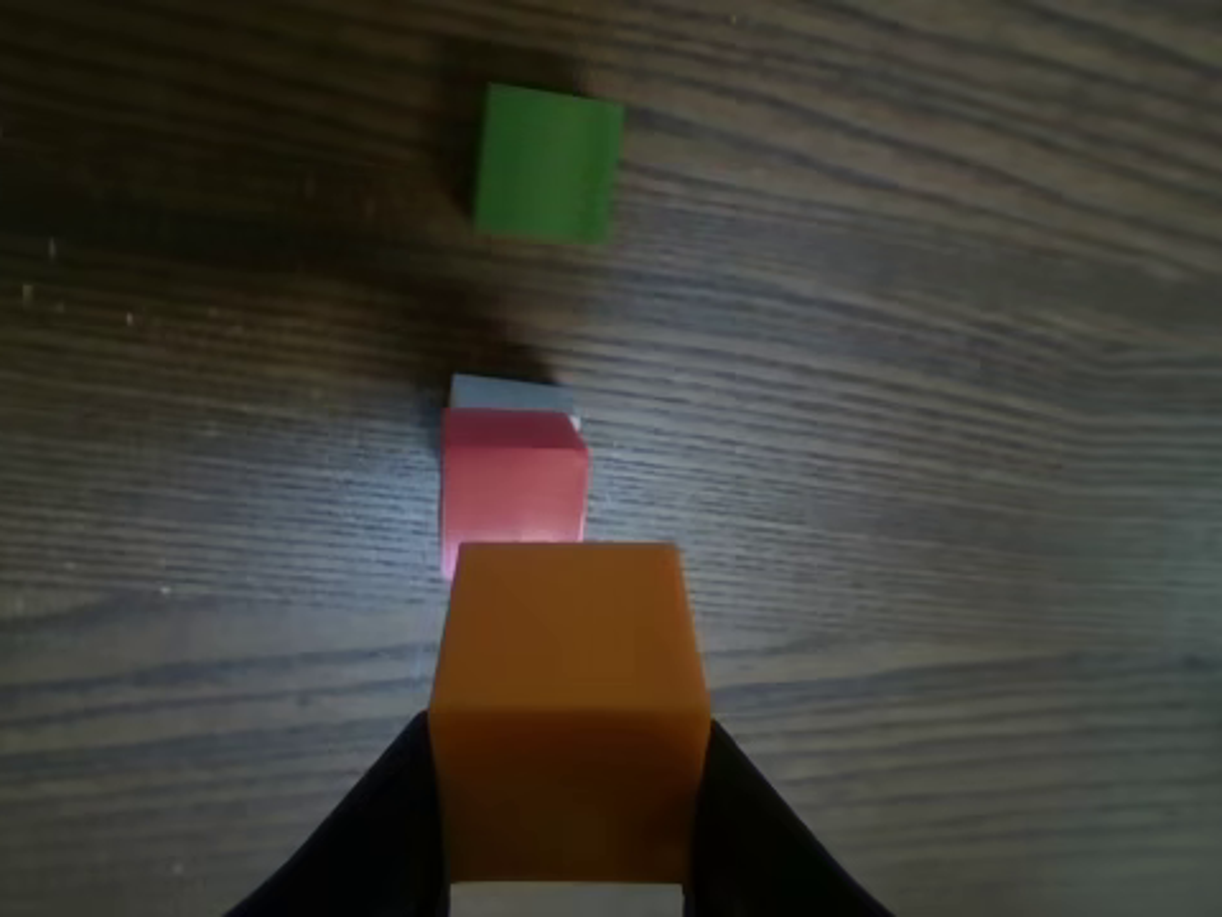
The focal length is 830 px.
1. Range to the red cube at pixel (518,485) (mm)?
Roughly 147 mm.
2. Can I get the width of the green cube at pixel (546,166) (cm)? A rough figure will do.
Roughly 3 cm.
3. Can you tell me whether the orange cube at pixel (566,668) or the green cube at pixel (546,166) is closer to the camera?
The orange cube.
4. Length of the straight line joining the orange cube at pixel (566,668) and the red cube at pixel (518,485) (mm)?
Roughly 68 mm.
